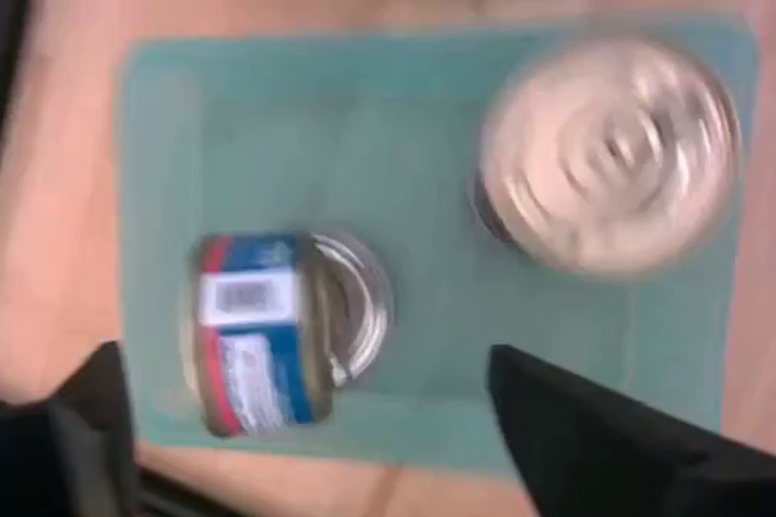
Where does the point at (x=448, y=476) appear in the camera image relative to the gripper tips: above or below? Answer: The point at (x=448, y=476) appears below the gripper tips in the camera image.
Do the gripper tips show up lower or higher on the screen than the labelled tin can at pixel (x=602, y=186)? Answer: In the shot, the gripper tips appear lower than the labelled tin can at pixel (x=602, y=186).
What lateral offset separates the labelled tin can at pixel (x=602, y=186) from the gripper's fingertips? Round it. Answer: 10 cm right or so.
